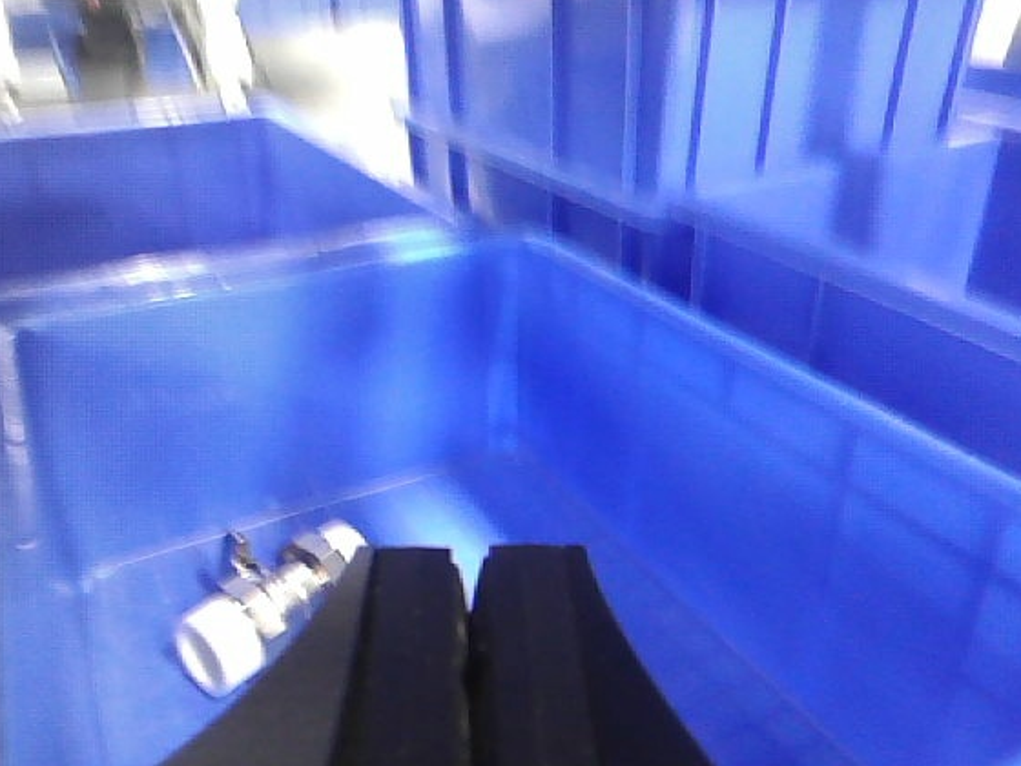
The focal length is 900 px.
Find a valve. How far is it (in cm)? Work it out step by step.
Position in the image: (265, 604)
Opposite edges: (188, 673), (307, 533)
Apparent size = √((307 − 188)² + (673 − 533)²) = 184 px
Physical size ≈ 9.1 cm
Depth = focal length × physical size / apparent size = 900 × 9.1 / 184 = 44.5 cm
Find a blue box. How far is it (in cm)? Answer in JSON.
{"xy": [839, 444], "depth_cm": 36.9}
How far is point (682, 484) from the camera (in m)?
0.467
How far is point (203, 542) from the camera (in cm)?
52.4
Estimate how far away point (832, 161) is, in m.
0.703
